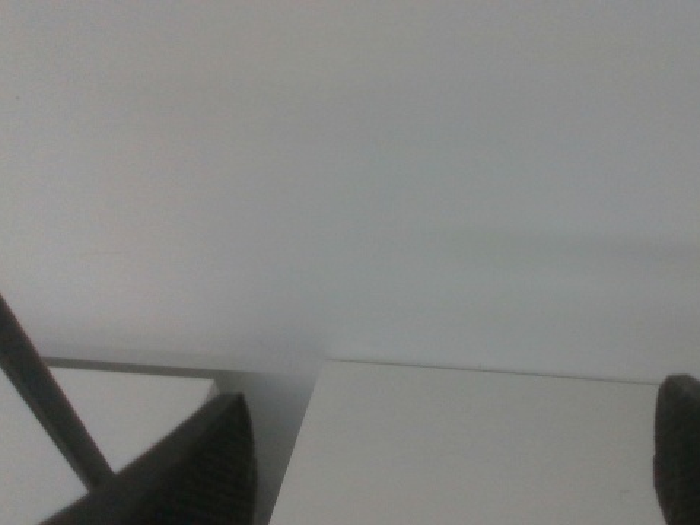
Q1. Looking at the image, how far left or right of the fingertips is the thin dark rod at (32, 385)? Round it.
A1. Best guess: 22 centimeters left.

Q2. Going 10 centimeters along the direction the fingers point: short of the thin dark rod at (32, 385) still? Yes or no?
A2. Yes

